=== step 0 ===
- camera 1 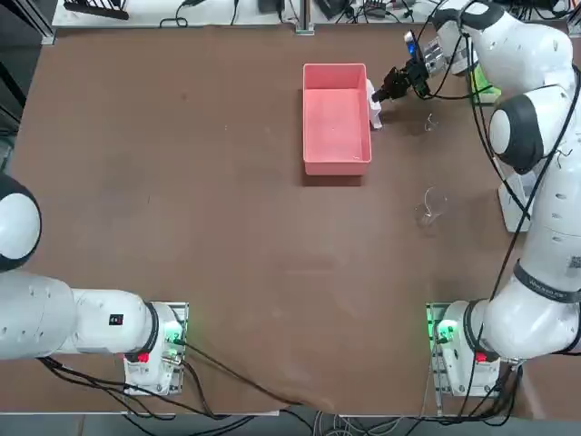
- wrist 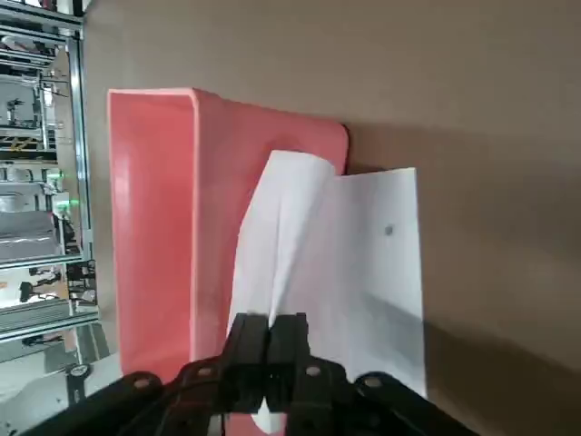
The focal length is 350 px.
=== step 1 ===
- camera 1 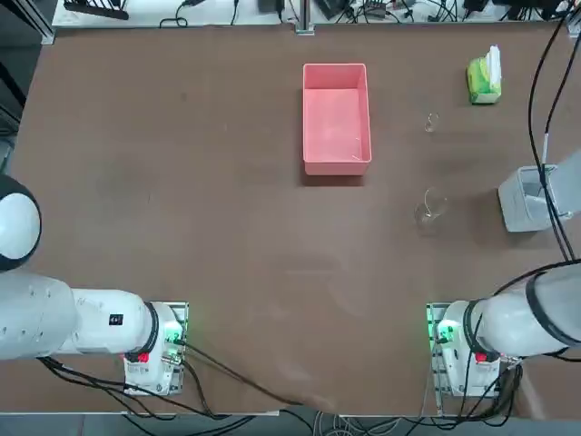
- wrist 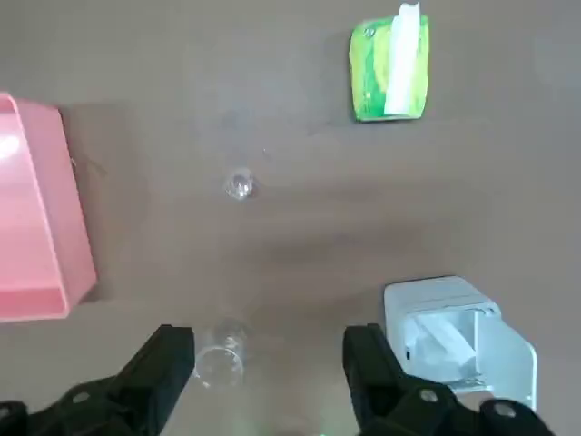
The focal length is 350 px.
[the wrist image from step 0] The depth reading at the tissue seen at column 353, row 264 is 0.226 meters.
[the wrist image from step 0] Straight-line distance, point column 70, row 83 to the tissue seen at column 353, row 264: 2.076 meters.
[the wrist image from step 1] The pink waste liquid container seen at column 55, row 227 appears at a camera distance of 0.507 meters.
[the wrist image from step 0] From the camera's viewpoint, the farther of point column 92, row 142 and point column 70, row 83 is point column 70, row 83.
